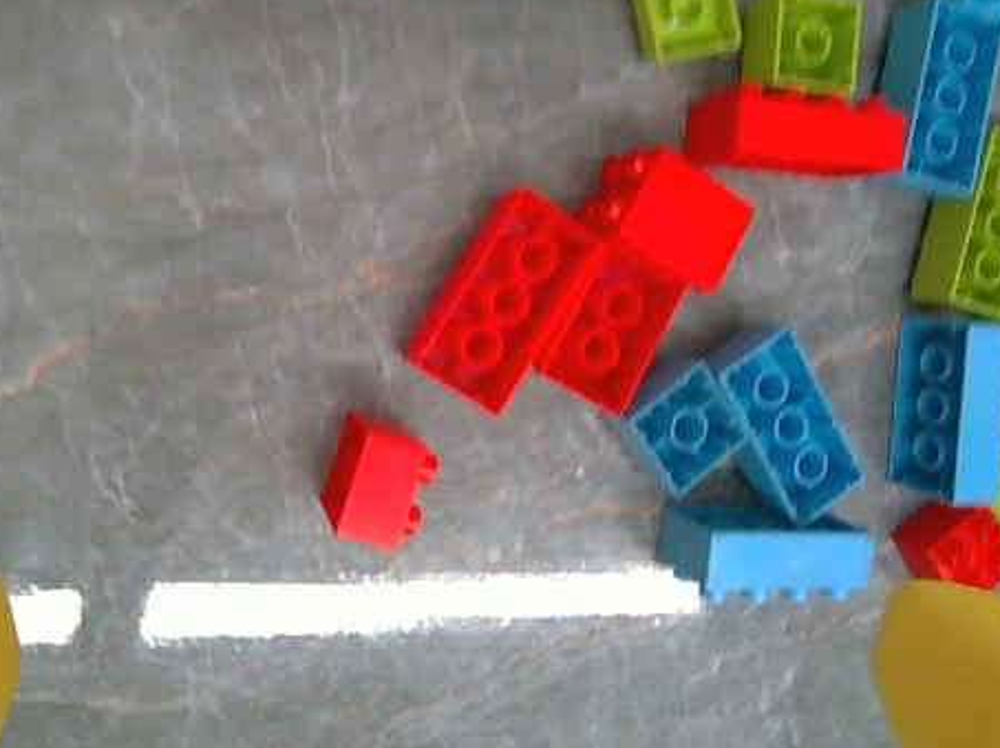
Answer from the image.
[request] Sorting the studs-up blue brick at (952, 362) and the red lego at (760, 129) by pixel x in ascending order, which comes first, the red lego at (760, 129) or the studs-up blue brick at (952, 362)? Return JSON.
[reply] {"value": "the red lego"}
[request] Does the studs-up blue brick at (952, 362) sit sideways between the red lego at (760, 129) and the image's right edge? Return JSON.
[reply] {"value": "yes"}
